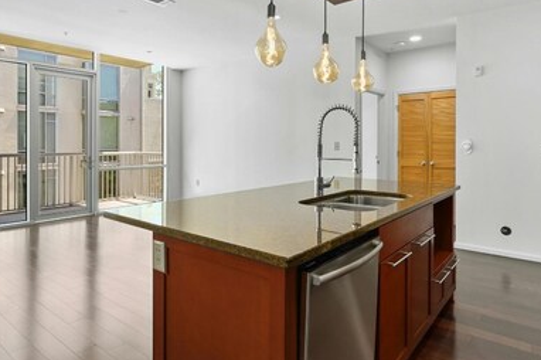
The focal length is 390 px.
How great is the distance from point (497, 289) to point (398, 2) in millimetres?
2897

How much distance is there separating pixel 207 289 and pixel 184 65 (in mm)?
6757

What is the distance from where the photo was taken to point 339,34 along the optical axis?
5373 millimetres

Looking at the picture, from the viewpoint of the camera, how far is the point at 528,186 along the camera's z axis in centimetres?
427

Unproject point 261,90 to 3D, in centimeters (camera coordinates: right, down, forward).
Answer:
(-17, -159, 672)

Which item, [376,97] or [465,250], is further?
[376,97]

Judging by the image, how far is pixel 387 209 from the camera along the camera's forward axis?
6.69 ft

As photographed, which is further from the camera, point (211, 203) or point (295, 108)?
point (295, 108)

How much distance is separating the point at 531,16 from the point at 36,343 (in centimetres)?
526

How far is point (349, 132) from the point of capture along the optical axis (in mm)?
5781

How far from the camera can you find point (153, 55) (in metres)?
6.62

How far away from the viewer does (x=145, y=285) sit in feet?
11.4

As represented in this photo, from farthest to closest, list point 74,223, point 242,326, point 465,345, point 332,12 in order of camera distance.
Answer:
point 74,223, point 332,12, point 465,345, point 242,326

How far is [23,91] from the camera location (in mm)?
5627

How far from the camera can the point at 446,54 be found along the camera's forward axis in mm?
5822

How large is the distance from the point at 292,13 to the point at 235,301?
3.87m

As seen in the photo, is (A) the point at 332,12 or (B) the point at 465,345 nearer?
(B) the point at 465,345

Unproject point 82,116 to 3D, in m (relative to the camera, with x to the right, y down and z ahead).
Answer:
(-3.12, -1.06, 6.31)

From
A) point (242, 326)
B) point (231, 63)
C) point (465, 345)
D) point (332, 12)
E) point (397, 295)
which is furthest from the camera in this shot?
point (231, 63)

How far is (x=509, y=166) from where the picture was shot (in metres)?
4.35

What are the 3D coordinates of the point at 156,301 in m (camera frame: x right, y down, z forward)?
(-0.48, 0.50, 1.67)

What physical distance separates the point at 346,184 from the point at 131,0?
2.93 m

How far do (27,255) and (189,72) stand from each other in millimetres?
4758
